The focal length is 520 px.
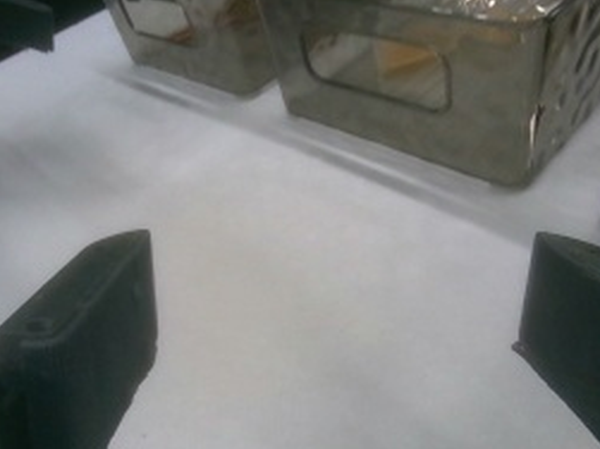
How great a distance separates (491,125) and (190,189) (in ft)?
0.504

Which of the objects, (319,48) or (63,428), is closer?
(63,428)

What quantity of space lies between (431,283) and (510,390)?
0.163 ft

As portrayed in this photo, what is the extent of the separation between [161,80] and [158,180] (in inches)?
4.91

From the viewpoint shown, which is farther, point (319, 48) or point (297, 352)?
point (319, 48)

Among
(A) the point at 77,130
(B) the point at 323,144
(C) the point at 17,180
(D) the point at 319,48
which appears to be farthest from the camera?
(A) the point at 77,130

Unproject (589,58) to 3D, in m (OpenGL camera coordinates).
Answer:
(0.121, 0.070, -0.218)

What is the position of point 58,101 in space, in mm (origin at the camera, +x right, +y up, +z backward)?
(-185, 94, -393)

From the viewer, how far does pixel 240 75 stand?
0.325 m

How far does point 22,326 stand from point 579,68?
0.224 meters

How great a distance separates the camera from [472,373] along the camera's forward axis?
0.173 m

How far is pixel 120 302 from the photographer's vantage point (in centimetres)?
8.2

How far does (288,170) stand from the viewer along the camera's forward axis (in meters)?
0.273

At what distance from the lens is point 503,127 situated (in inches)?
8.19

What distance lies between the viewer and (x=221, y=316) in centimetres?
21.2

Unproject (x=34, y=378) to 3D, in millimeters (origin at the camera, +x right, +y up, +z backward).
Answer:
(-34, -19, -65)

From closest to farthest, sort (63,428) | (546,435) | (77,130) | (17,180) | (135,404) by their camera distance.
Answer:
(63,428) < (546,435) < (135,404) < (17,180) < (77,130)

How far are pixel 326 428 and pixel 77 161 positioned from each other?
240 millimetres

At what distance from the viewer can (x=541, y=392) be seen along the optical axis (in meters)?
0.163

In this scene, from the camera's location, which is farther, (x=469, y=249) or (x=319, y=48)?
(x=319, y=48)

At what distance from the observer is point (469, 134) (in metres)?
0.221

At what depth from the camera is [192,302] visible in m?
0.221

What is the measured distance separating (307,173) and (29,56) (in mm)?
351
